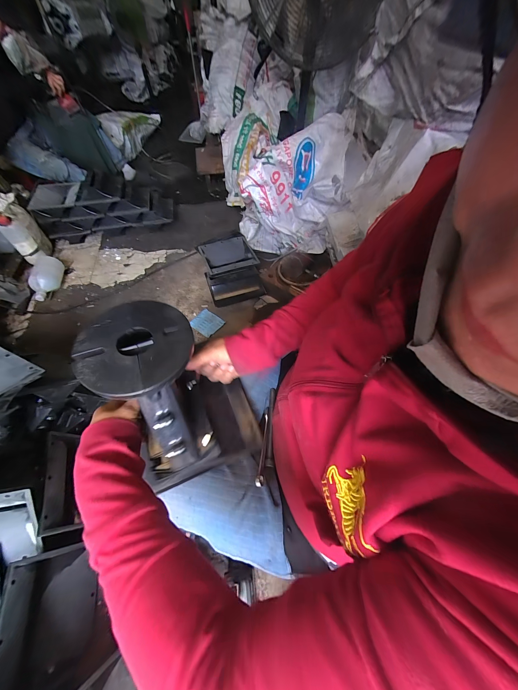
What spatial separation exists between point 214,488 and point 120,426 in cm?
18.4

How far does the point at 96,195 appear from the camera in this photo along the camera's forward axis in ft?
4.30

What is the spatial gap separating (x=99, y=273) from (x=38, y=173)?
1025 mm

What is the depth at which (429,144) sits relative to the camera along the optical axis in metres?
0.48

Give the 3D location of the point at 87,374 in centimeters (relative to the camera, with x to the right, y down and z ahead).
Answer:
(-16.6, 2.8, 23.1)

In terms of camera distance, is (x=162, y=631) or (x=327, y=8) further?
(x=327, y=8)

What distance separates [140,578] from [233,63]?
2.89 meters

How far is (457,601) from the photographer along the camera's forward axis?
104 mm

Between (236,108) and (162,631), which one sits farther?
(236,108)

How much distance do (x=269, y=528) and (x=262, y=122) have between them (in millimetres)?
2139

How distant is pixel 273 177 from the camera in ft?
3.14

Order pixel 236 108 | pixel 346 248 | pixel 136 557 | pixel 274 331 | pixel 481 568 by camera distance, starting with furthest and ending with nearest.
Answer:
pixel 236 108, pixel 346 248, pixel 274 331, pixel 136 557, pixel 481 568

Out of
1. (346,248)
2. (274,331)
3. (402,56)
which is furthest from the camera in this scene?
(346,248)

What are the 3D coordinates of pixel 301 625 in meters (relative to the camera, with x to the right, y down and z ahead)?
(0.026, 0.169, 0.145)

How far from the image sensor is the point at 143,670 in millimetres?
173

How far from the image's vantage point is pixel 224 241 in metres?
1.19

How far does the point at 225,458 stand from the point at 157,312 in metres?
0.25

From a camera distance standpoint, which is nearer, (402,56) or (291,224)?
(402,56)

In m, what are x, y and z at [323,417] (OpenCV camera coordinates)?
(0.062, 0.070, 0.231)

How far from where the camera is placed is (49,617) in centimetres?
57.4

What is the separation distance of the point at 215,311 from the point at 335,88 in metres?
1.27

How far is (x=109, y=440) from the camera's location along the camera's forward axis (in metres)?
0.28

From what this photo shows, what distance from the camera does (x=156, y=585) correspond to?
0.641ft
